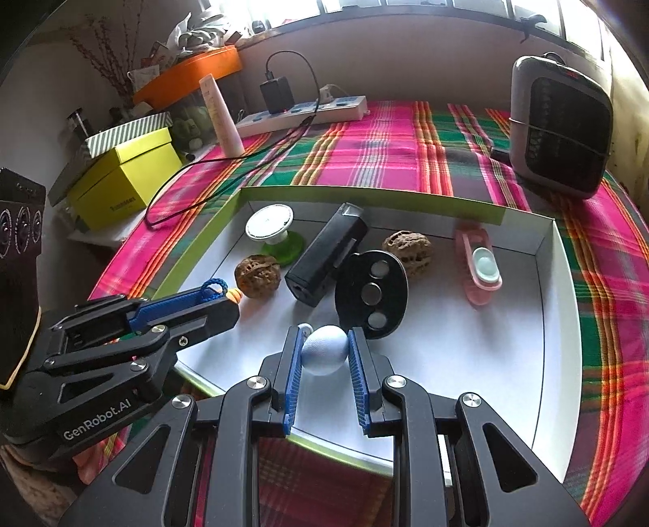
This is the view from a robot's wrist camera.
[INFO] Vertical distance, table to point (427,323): 0 millimetres
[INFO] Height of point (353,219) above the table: 28 millimetres
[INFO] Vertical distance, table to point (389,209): 22 millimetres
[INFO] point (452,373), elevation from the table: 0 millimetres
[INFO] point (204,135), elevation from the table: 19 millimetres
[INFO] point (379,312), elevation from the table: 16 millimetres
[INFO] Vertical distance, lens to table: 129 millimetres
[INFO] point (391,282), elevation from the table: 26 millimetres
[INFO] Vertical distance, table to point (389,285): 25 millimetres
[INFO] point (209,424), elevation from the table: 61 millimetres
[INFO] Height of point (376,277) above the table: 26 millimetres
